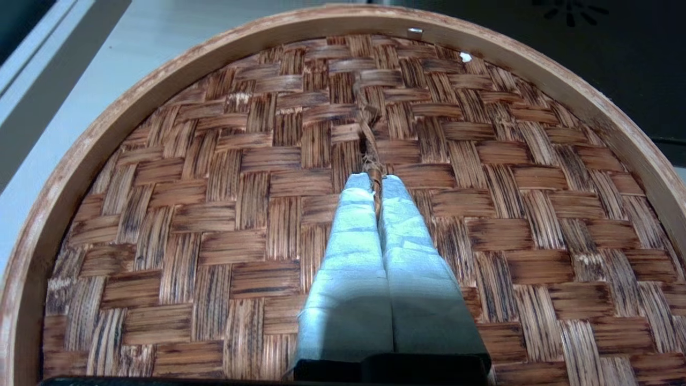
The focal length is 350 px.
> Does point (453, 256) fall at a range of less than 3 inches from the camera?
No
> Going by depth from the camera, is point (513, 244) the nearer one relative to point (514, 105)?
Yes
> How far is point (515, 49) from where the picture was taken? Roughly is fine.
The photo places point (515, 49) at a depth of 7 inches.
> What's the camera depth reading for point (461, 164)? Roughly is fine.
Point (461, 164) lies at roughly 6 inches from the camera.
> Point (494, 98): more than 3 inches from the lens or not?
Yes
